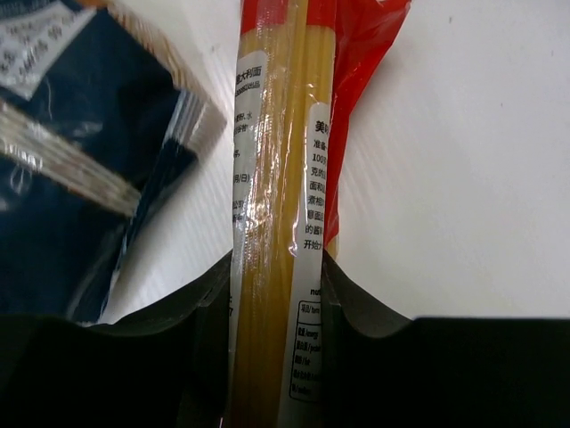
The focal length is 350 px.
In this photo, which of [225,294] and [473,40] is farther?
[473,40]

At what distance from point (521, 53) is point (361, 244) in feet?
0.436

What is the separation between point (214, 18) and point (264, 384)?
0.173 m

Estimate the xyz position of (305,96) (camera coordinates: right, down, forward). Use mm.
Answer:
(4, -37, 113)

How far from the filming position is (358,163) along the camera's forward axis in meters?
0.172

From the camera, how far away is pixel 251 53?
4.66 inches

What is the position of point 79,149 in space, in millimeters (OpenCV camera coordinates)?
(-74, -21, 120)

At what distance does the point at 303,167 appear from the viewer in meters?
0.110

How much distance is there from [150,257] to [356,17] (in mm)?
136

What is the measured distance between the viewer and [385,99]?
0.177 metres

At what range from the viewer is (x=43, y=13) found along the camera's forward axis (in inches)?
4.61

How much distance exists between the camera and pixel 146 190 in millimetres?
142

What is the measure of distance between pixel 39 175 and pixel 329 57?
104mm

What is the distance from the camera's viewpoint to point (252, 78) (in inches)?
4.59

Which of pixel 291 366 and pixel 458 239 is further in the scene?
pixel 458 239

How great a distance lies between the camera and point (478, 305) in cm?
16.5

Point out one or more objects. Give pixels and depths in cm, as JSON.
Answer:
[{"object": "packet", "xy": [276, 134], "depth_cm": 11.1}]

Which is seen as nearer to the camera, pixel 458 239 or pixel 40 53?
pixel 40 53
